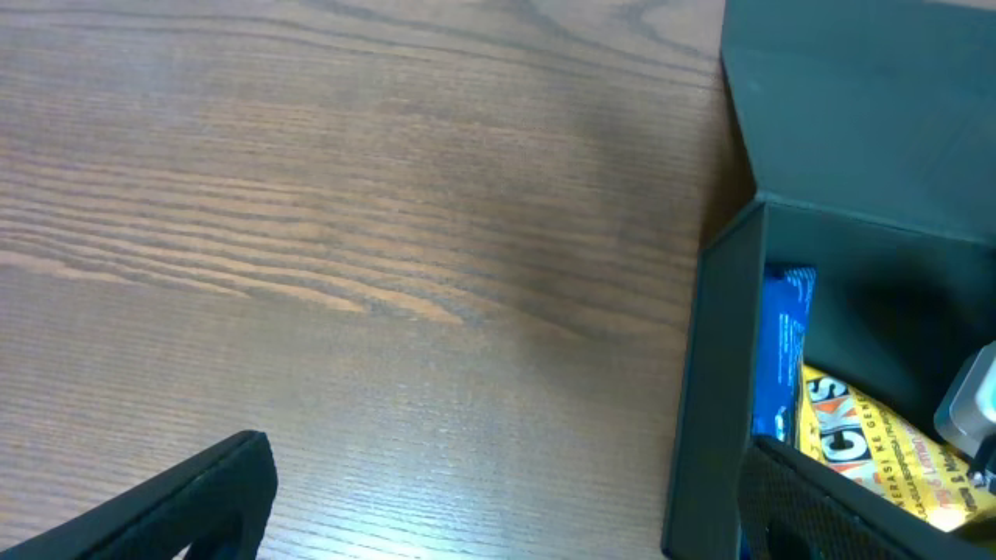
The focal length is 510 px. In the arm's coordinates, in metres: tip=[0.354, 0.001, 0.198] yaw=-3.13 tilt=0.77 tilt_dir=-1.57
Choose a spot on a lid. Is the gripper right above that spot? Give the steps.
Lid: pixel (862, 75)
Going straight down, the gripper lands at: (496, 450)
Error right in the picture: about 0.262 m
Error up in the picture: about 0.258 m
Picture right, in the arm's axes = (cos(yaw), sin(yaw)) = (cos(-3.13), sin(-3.13)) = (-1.000, -0.012)
Picture up, in the arm's axes = (-sin(yaw), cos(yaw)) = (0.012, -1.000)
Move = error right * picture right + error up * picture up = 0.262 * (-1.000, -0.012) + 0.258 * (0.012, -1.000) = (-0.259, -0.261) m
Target = tip + move = (0.354, 0.001) + (-0.259, -0.261) = (0.095, -0.260) m
Distance to move = sqrt((-0.259)^2 + (-0.261)^2) = 0.368 m
Lined up (within 0.02 m)? 0.368 >= 0.02, so no
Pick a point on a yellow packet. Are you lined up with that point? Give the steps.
Yellow packet: pixel (852, 434)
Going straight down, the gripper lands at: (496, 450)
Error right in the picture: about 0.173 m
Error up in the picture: about 0.008 m
Picture right, in the arm's axes = (cos(yaw), sin(yaw)) = (cos(-3.13), sin(-3.13)) = (-1.000, -0.012)
Picture up, in the arm's axes = (-sin(yaw), cos(yaw)) = (0.012, -1.000)
Move = error right * picture right + error up * picture up = 0.173 * (-1.000, -0.012) + 0.008 * (0.012, -1.000) = (-0.173, -0.010) m
Target = tip + move = (0.354, 0.001) + (-0.173, -0.010) = (0.181, -0.009) m
Distance to move = sqrt((-0.173)^2 + (-0.010)^2) = 0.173 m
Lined up (within 0.02 m)? 0.173 >= 0.02, so no
